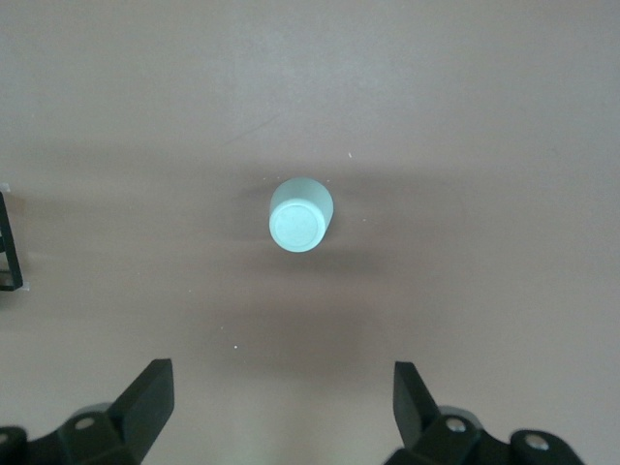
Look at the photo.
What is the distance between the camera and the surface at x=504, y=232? The camera is 459 millimetres from the surface at x=504, y=232.
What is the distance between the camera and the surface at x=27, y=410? The camera is 556 millimetres from the surface at x=27, y=410.
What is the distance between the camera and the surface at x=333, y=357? The camera is 517 millimetres from the surface at x=333, y=357.
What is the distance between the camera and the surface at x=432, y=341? The camera is 506 millimetres from the surface at x=432, y=341.
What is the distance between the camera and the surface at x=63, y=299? The camera is 501 millimetres from the surface at x=63, y=299.
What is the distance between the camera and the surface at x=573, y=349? The camera is 504 millimetres from the surface at x=573, y=349.
